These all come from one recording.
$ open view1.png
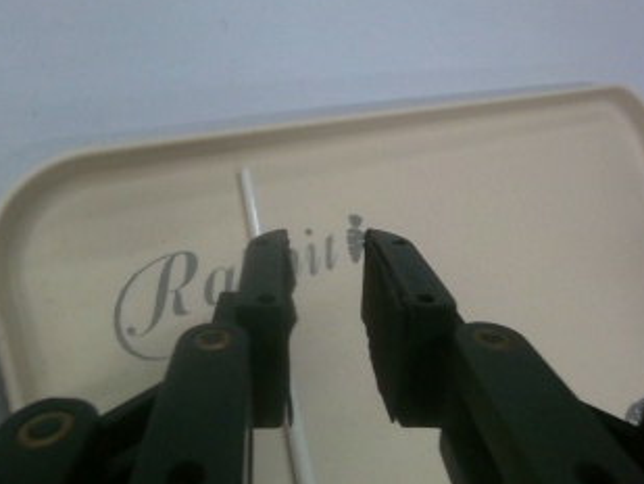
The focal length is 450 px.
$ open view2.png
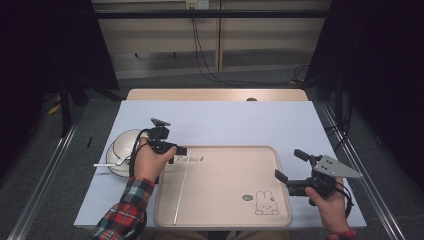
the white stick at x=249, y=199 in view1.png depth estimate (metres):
0.162
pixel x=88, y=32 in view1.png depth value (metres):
0.149
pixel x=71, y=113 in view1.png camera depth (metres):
0.141
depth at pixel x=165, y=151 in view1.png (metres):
0.144
